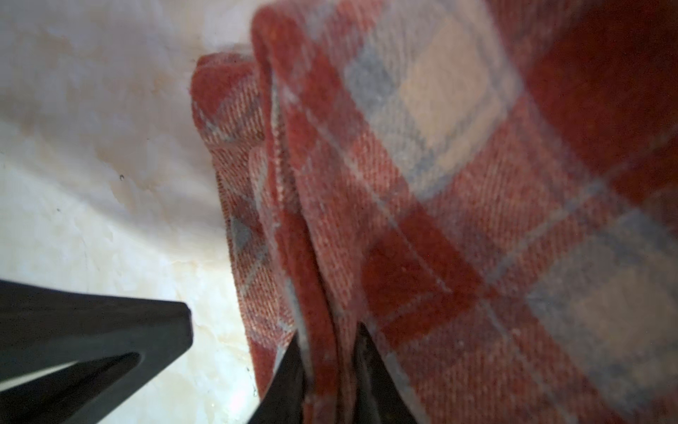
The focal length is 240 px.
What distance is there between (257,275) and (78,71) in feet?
0.58

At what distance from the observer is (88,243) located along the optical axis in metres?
0.17

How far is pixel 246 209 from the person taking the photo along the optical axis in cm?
12.0

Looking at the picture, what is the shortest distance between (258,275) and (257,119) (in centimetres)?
7.2

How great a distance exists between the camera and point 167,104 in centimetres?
14.2

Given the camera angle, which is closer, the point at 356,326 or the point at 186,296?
the point at 356,326

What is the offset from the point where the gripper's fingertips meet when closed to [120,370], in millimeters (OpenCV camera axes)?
(-69, 2, -15)

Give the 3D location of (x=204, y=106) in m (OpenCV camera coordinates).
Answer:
(-0.050, -0.036, 0.095)

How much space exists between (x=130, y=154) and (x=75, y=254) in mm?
88

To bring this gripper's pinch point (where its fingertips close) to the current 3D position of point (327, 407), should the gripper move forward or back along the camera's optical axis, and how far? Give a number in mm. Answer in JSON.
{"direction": "back", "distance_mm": 20}

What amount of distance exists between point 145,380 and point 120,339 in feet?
0.07

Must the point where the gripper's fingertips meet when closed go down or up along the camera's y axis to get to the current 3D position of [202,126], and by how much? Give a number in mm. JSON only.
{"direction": "up", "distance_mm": 80}

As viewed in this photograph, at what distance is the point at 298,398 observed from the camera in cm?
6.8

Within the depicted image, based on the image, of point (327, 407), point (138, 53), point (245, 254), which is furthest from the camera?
point (138, 53)

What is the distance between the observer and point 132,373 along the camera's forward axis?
0.08 m

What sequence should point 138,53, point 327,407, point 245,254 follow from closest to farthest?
point 327,407, point 245,254, point 138,53

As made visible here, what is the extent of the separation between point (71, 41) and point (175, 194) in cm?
12.2

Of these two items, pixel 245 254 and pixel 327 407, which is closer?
pixel 327 407

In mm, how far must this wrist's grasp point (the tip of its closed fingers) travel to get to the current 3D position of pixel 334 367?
19

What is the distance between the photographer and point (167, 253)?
0.15m

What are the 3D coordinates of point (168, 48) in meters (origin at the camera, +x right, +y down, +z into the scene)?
(-0.094, -0.084, 0.139)

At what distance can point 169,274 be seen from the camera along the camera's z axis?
0.15 m

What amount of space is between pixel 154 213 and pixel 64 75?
0.11 m

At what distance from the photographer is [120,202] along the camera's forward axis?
15.8cm

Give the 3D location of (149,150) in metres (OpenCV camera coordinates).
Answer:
(-0.113, -0.030, 0.149)

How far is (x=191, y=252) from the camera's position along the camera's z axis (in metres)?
0.15
